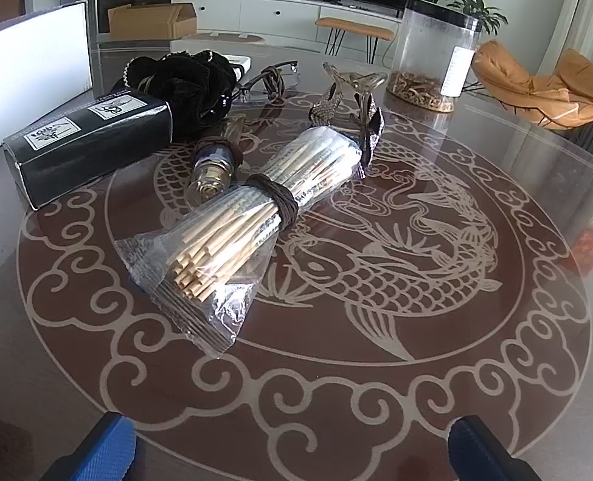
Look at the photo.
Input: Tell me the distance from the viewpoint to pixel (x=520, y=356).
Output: about 14.4 cm
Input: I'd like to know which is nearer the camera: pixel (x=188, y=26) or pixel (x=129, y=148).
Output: pixel (x=129, y=148)
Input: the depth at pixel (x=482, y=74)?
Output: about 158.1 cm
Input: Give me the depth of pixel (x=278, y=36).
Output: about 247.8 cm
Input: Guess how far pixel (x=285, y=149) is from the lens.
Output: about 18.2 cm
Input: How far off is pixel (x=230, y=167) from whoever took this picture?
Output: about 18.8 cm
